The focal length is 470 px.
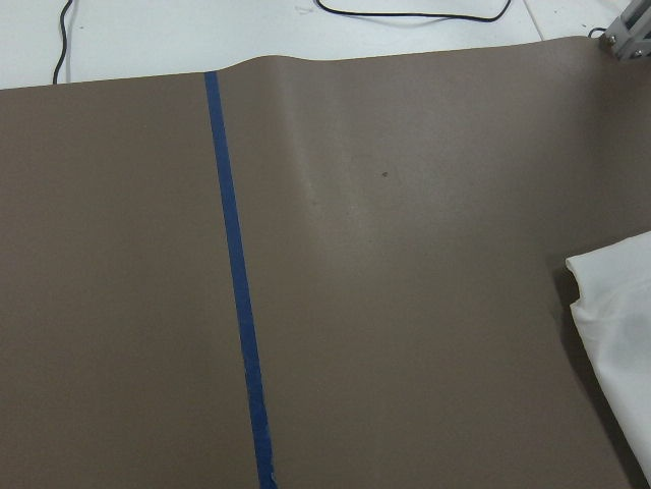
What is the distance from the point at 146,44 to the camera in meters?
0.524

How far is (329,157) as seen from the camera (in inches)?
14.61

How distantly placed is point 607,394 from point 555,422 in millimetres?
39

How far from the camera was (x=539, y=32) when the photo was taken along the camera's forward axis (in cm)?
59.9

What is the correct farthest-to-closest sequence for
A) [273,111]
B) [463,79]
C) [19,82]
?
[19,82]
[463,79]
[273,111]

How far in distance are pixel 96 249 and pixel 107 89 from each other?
13.7cm

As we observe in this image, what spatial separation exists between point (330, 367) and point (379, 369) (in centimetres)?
3.3

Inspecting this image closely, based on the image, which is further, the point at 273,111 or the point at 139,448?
the point at 273,111

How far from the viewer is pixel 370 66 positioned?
41.1cm

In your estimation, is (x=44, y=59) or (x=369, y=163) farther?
(x=44, y=59)

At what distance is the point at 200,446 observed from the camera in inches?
11.25

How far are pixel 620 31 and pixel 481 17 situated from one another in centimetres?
21.5

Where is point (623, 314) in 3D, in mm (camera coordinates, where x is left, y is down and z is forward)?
(-214, 48, 340)

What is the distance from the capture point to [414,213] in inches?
14.18

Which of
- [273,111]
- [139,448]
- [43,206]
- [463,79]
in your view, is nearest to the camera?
[139,448]

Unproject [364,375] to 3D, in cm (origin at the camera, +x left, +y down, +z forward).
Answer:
(-2.5, 8.4, 31.1)

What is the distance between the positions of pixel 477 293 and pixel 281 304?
5.54 inches

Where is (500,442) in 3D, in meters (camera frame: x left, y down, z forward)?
(-0.112, 0.125, 0.303)

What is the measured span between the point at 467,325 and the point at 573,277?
9.5 cm

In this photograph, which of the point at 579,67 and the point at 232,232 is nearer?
the point at 232,232

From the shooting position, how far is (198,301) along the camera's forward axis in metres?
0.319

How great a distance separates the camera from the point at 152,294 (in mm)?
318

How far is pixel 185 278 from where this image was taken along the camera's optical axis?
1.063 ft
